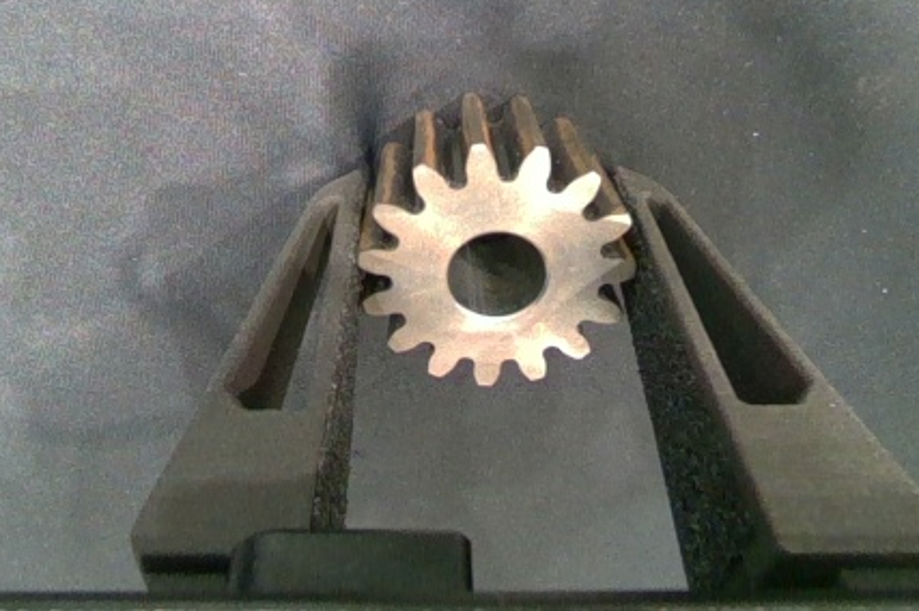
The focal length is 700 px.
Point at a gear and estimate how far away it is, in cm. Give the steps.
Location: (500, 194)
Edges: (362, 239), (618, 239)
Apparent span = 618 - 362 = 256 px
True span ~ 3.8 cm
Distance from the camera = focal length * true span / apparent span = 700 * 3.8 / 256 = 10.4 cm
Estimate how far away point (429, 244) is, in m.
0.103
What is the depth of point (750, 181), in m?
0.123
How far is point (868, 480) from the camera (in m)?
0.067
